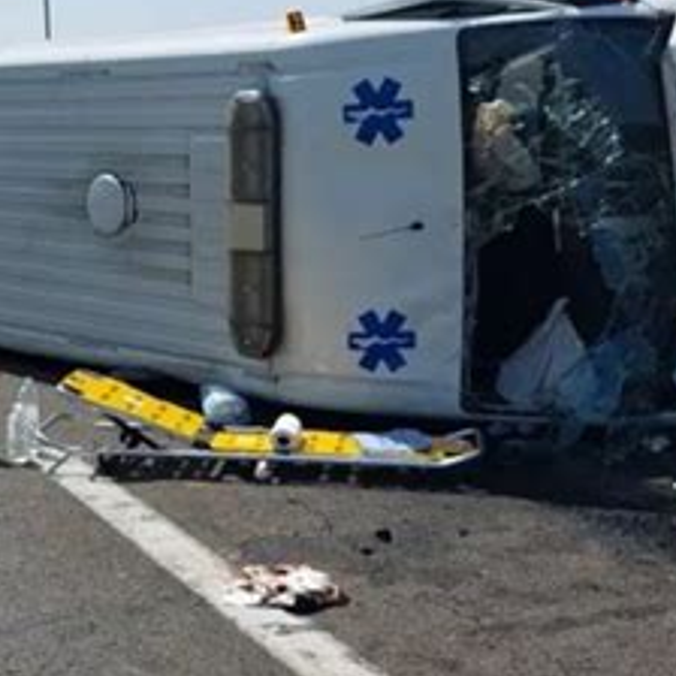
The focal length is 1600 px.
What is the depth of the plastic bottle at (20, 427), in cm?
667.4
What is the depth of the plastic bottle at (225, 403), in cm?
681.6
